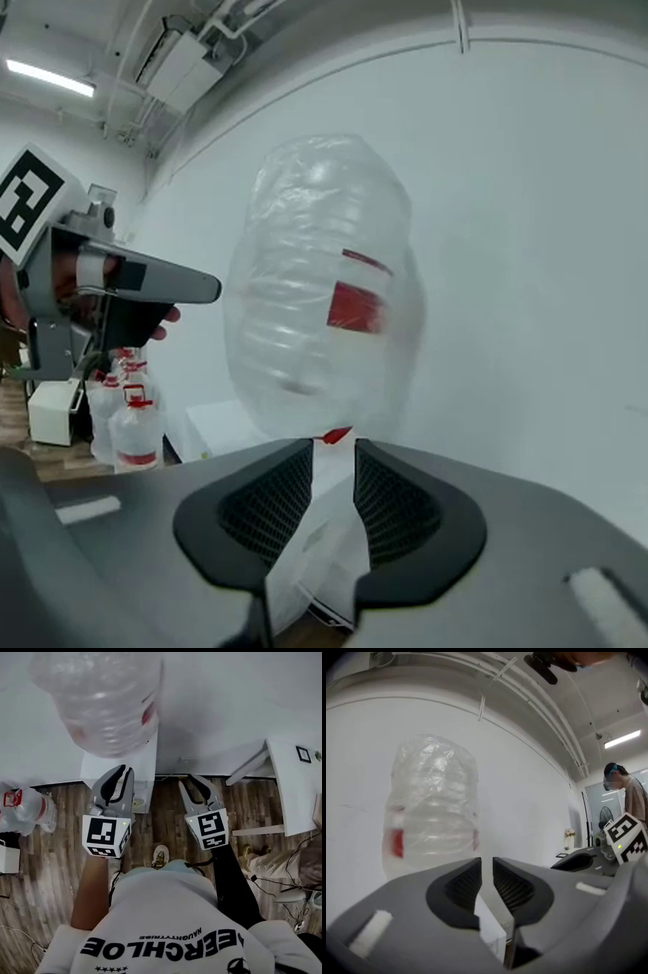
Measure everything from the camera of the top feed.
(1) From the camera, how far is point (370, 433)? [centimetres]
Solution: approx. 42.8 centimetres
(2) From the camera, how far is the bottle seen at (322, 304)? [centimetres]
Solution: approx. 26.7 centimetres
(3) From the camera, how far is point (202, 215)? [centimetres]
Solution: approx. 108.6 centimetres
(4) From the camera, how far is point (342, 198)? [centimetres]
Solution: approx. 26.4 centimetres
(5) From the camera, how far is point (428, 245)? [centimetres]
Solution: approx. 40.9 centimetres
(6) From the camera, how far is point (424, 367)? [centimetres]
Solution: approx. 39.0 centimetres
